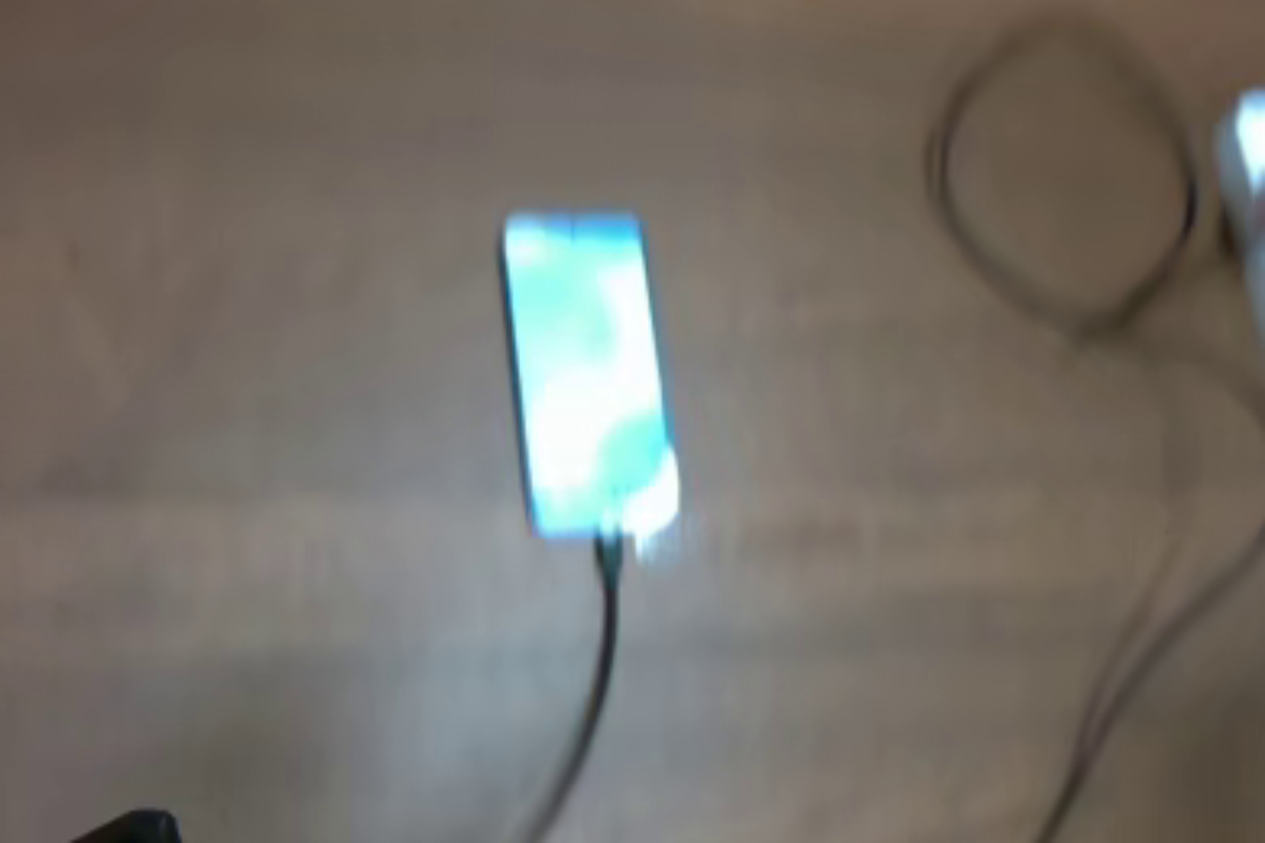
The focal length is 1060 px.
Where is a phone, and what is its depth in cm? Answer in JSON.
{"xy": [588, 380], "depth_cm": 53.4}
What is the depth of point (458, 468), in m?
0.52
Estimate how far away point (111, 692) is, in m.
0.45
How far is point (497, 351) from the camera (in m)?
0.53
